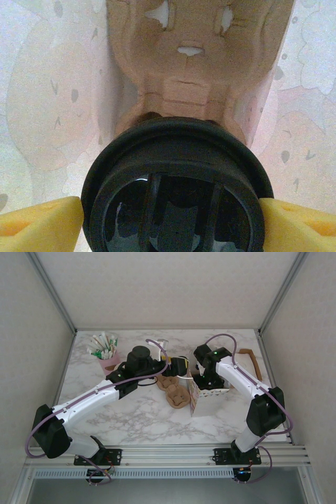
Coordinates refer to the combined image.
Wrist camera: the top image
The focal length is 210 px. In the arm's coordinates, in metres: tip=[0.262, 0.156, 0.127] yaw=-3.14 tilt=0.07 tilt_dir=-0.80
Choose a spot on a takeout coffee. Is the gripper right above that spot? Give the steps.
Takeout coffee: at (173, 152)
Spot straight below the gripper: (169, 207)
Gap right in the picture ≈ 0.001 m
Gap up in the picture ≈ 0.028 m
Picture right, in the arm's axes = (cos(yaw), sin(yaw)) = (cos(-3.14), sin(-3.14)) = (-1.000, -0.002)
Picture up, in the arm's axes = (-sin(yaw), cos(yaw)) = (0.002, -1.000)
Move = gap right × picture right + gap up × picture up = 0.001 × (-1.000, -0.002) + 0.028 × (0.002, -1.000) = (-0.001, -0.028) m
New position = tip + move = (0.262, 0.156) + (-0.001, -0.028) = (0.261, 0.128) m
Length of the move = √((-0.001)² + (-0.028)²) = 0.028 m
Lined up (within 0.02 m)? 0.028 ≥ 0.02, so no
